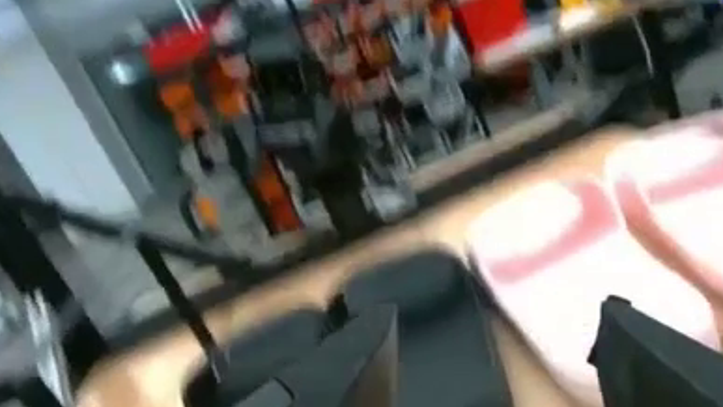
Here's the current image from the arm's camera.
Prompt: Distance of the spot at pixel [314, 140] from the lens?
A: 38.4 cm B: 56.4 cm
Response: B

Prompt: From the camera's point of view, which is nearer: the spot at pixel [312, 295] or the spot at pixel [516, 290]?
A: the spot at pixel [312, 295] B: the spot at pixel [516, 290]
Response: B

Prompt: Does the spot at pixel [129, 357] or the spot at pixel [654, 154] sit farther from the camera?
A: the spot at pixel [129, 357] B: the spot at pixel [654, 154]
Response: A

